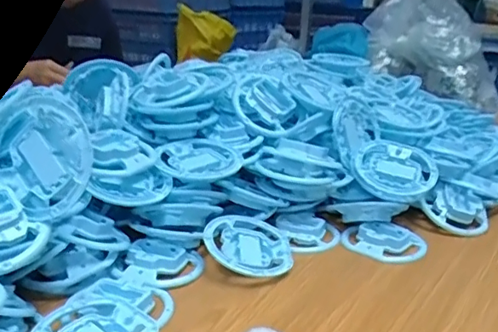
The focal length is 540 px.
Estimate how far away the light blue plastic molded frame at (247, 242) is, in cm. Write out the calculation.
Edges: (203, 231), (293, 263)
True size ≈ 11.0 cm
Apparent size = √((293 - 203)² + (263 - 231)²) = 96 px
Distance = focal length × true size / apparent size = 540 × 11.0 / 96 = 61.9 cm
